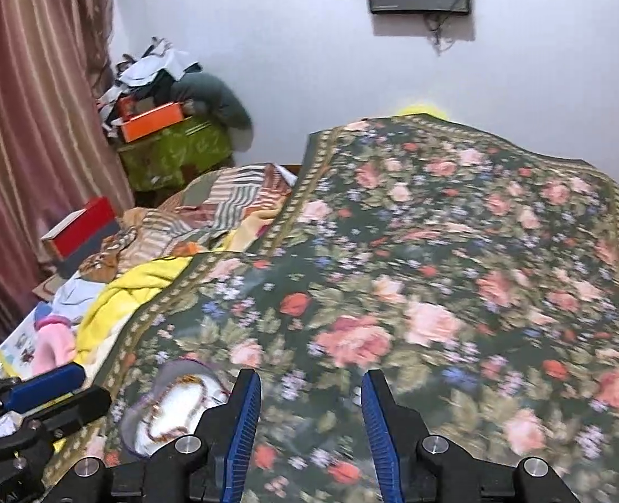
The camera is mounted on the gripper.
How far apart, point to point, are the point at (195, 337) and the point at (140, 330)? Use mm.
Roughly 81 millimetres

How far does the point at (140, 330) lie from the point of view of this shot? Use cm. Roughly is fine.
Roughly 36 centimetres

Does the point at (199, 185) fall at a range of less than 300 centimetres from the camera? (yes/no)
Yes

